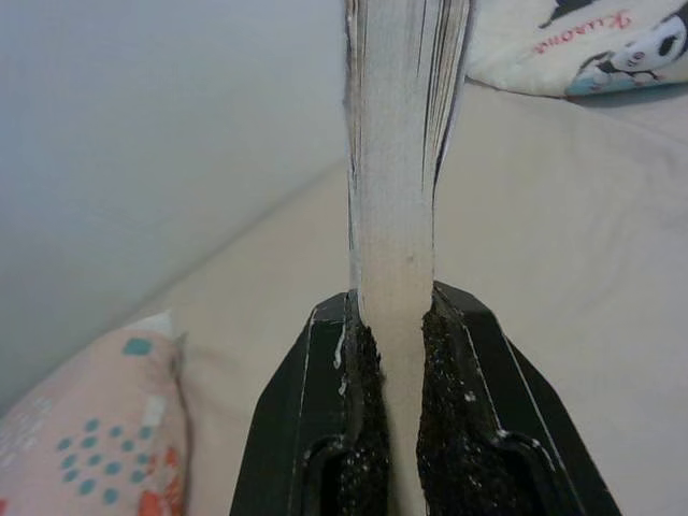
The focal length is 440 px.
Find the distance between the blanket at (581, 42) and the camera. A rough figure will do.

69 cm

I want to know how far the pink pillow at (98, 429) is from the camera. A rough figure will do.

47 cm

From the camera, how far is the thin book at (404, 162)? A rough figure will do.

8 cm

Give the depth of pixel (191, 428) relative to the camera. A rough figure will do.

57 cm

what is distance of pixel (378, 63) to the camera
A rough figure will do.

8 cm

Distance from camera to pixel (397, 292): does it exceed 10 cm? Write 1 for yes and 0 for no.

0

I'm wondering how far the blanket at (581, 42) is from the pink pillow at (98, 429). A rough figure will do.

86 cm

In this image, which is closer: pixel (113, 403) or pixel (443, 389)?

Pixel (443, 389)

